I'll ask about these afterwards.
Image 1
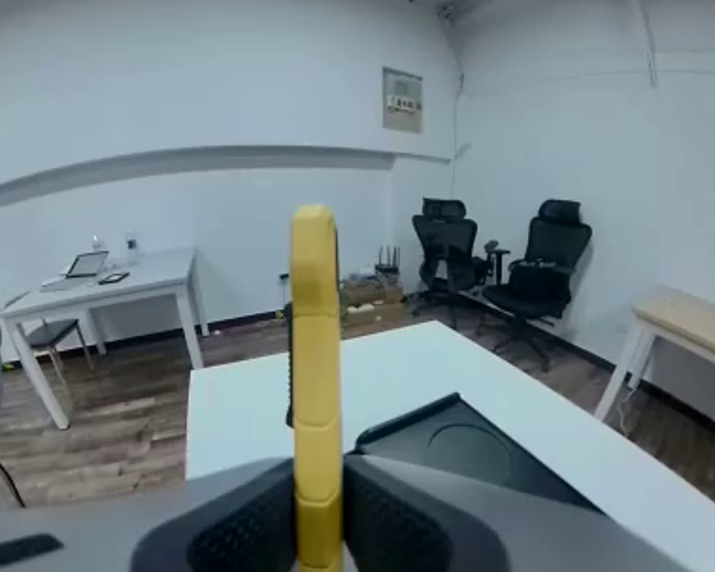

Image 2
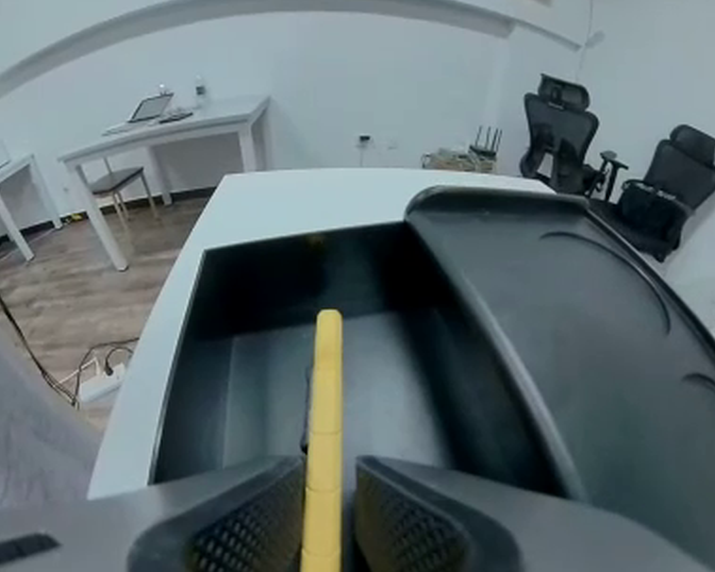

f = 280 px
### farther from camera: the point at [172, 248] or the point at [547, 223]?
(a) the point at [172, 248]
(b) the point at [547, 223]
a

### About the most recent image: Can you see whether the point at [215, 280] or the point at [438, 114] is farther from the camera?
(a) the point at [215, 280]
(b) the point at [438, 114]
b

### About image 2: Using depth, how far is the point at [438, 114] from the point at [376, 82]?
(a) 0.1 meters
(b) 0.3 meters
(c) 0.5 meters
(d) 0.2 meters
c

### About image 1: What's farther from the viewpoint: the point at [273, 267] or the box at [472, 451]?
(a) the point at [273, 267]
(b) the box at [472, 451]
a

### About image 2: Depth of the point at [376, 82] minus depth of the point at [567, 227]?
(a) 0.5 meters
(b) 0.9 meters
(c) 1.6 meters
c

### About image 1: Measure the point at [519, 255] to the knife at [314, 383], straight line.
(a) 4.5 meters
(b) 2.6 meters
b

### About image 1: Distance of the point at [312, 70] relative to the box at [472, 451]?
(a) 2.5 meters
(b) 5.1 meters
a

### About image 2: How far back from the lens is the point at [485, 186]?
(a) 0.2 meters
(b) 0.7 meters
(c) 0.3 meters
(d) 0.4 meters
d

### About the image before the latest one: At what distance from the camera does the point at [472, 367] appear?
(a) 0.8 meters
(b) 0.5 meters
b

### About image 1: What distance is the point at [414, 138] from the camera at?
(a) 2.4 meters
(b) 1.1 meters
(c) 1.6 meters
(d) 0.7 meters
a

